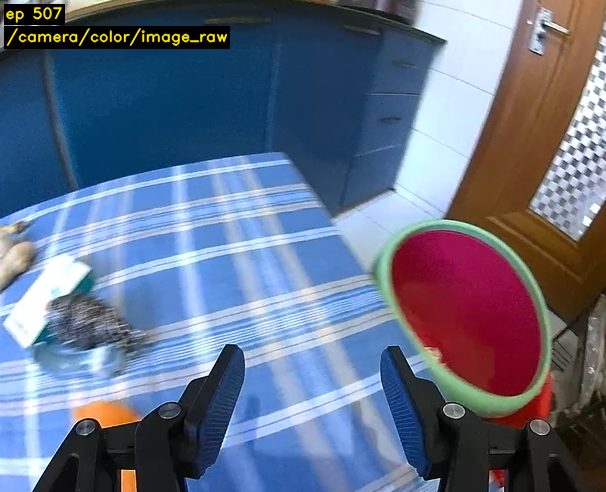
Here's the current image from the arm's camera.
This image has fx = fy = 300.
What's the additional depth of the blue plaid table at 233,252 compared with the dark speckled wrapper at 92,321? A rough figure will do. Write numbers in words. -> Ten centimetres.
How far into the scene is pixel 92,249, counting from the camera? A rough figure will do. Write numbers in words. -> Twenty-five centimetres.
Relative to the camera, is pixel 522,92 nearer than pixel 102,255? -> No.
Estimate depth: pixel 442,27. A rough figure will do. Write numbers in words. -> Eighty-eight centimetres.
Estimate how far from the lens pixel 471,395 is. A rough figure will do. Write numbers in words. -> Twenty centimetres.
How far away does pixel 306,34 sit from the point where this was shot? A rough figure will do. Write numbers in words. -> Sixty centimetres.
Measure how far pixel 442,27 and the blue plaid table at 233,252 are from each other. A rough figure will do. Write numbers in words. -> One hundred twenty-five centimetres.
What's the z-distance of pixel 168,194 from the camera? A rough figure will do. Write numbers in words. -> Thirty-two centimetres.
